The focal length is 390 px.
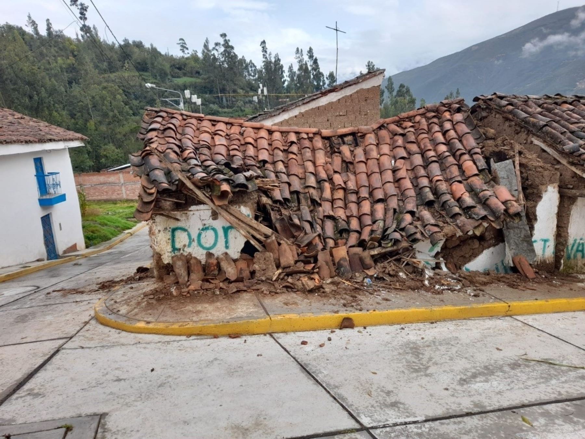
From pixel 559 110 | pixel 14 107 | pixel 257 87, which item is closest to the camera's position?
pixel 559 110

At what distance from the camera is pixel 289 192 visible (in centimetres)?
667

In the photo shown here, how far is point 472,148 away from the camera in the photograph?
23.5 ft

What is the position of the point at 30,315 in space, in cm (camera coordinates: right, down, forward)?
(-447, 164, 669)

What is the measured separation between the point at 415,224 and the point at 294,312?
2.50 m

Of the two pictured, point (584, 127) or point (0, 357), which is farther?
point (584, 127)

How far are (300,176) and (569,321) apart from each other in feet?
15.1

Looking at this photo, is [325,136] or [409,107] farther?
[409,107]

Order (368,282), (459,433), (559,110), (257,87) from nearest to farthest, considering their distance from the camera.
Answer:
(459,433) → (368,282) → (559,110) → (257,87)

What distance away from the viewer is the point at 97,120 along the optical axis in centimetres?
4891

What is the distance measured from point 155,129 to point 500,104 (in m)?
6.30

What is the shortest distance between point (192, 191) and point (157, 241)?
1013 millimetres

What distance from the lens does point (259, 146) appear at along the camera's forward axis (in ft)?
24.2

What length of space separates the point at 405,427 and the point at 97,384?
2973 mm

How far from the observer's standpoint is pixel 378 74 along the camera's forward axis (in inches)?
458

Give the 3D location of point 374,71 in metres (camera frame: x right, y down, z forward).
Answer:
(2.45, -4.41, 11.65)

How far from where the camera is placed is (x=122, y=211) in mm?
30578

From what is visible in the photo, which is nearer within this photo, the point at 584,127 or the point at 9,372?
the point at 9,372

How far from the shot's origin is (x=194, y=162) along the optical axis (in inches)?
236

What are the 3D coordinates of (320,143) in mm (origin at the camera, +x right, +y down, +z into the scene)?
(544, -1491, 7672)

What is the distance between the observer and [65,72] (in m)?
62.2

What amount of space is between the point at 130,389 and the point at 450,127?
6.95m

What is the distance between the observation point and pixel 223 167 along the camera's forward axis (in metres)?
6.23
